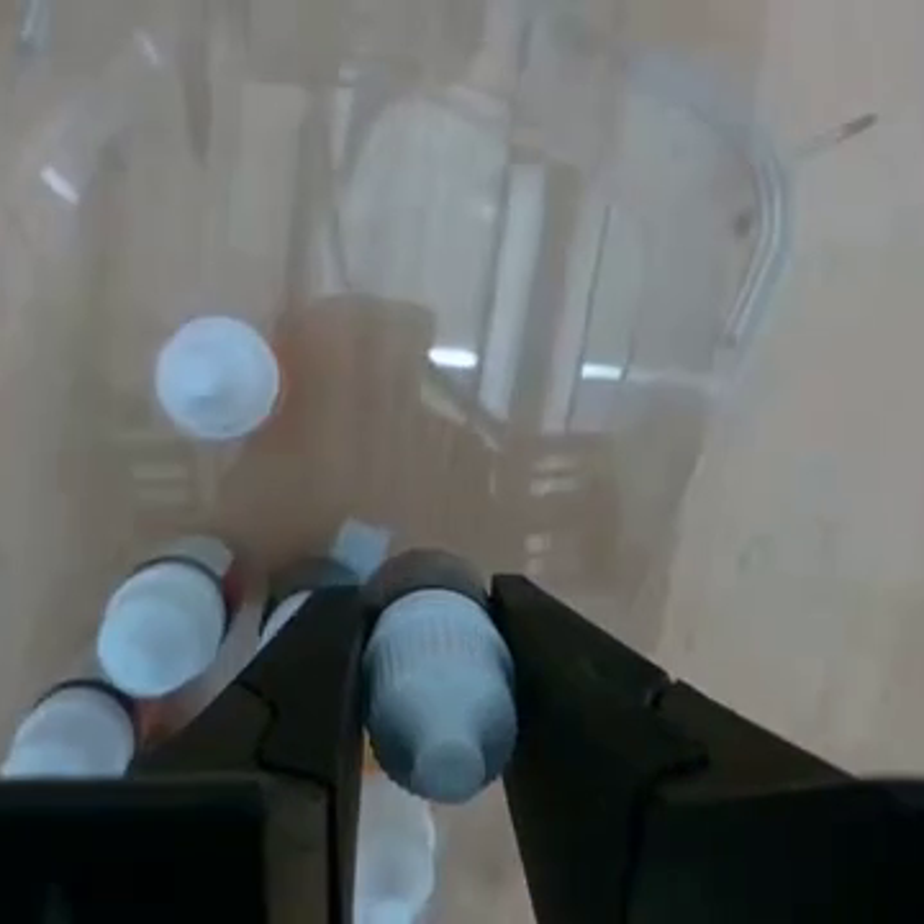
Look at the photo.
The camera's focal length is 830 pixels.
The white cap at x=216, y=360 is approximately 0.7 in in width.
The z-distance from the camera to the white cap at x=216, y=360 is 4.6 in.
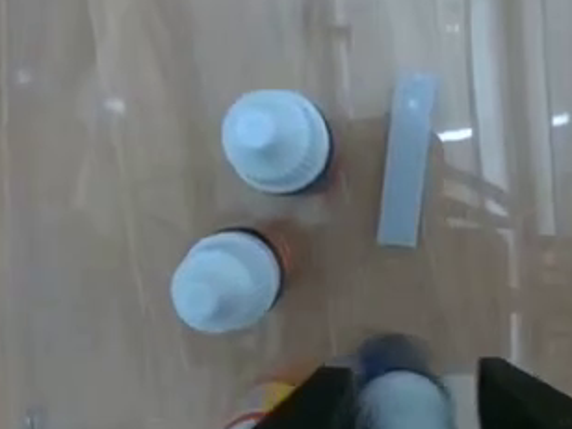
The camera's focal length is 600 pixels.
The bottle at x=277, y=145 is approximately 0.8 in in width.
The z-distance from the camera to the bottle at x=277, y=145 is 4.0 in.
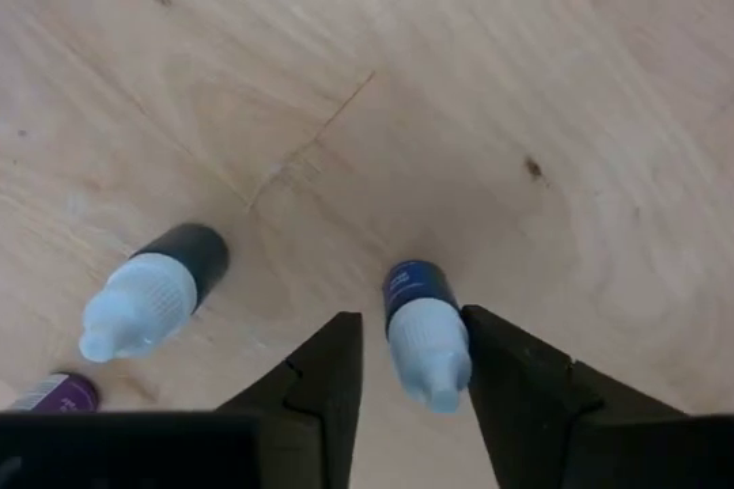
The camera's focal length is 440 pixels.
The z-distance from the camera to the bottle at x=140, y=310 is 3.2 in.
